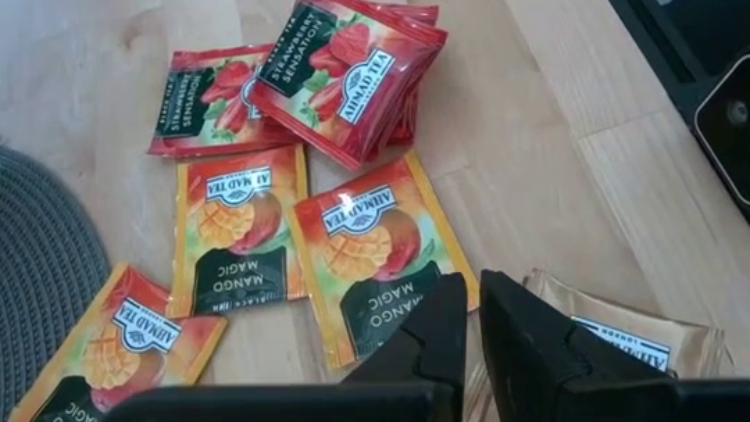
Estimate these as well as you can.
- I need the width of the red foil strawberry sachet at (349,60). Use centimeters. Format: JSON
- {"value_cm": 7.0}
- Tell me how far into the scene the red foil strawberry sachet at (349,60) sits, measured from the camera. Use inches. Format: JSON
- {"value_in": 7.5}
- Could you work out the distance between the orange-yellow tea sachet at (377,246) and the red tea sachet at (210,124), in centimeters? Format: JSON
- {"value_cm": 11.4}
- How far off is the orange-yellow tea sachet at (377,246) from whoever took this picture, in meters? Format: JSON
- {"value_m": 0.184}
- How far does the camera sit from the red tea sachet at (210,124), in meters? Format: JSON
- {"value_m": 0.226}
